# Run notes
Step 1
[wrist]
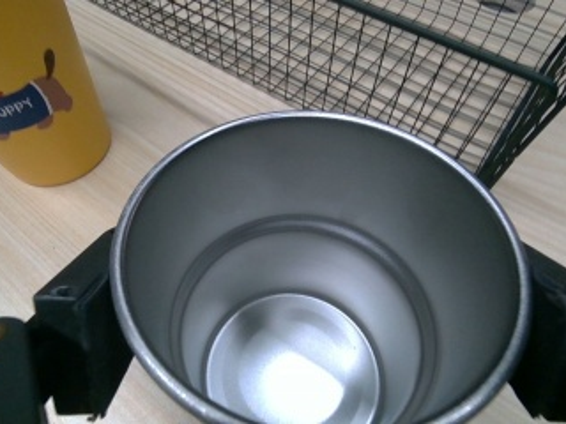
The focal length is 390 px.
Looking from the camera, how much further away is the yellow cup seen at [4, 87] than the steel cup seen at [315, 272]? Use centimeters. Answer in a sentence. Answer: Depth-wise, the yellow cup seen at [4, 87] exceeds the steel cup seen at [315, 272] by 3.1 centimetres.
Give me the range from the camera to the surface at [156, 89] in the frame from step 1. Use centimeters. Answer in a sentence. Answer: Judging by eye, the surface at [156, 89] in the frame from step 1 is 25.0 centimetres from the camera.
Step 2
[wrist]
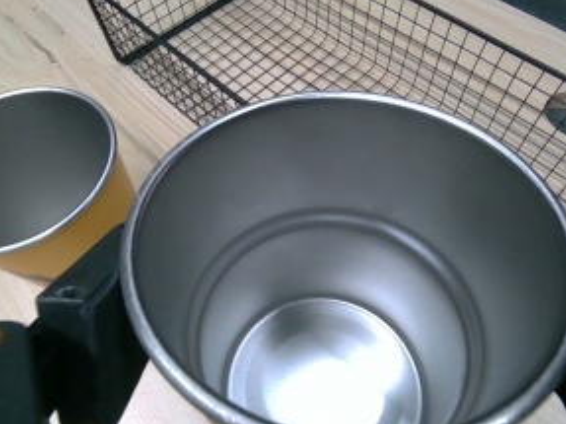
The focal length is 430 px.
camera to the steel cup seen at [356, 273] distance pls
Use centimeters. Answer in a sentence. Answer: The steel cup seen at [356, 273] sits 11.2 centimetres from the camera.
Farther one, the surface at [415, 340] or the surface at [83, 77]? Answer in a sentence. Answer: Comparing how far the surface at [415, 340] and the surface at [83, 77] are from the camera, the farther is the surface at [83, 77].
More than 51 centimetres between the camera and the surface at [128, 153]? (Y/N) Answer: N
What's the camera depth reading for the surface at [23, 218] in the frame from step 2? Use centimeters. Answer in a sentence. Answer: From where the picture was taken, the surface at [23, 218] in the frame from step 2 is about 23.2 centimetres away.
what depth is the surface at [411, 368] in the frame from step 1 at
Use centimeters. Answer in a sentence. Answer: The z-distance from the camera to the surface at [411, 368] in the frame from step 1 is 9.6 centimetres.
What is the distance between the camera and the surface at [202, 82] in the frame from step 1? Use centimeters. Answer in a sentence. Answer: Seen from the camera, the surface at [202, 82] in the frame from step 1 lies at a depth of 25.5 centimetres.
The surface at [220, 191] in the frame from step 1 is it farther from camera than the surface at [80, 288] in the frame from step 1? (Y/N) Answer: Y
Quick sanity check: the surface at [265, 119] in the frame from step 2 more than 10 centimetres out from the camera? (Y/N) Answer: N
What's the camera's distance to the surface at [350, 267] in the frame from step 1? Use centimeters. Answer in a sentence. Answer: The depth of the surface at [350, 267] in the frame from step 1 is 10.8 centimetres.
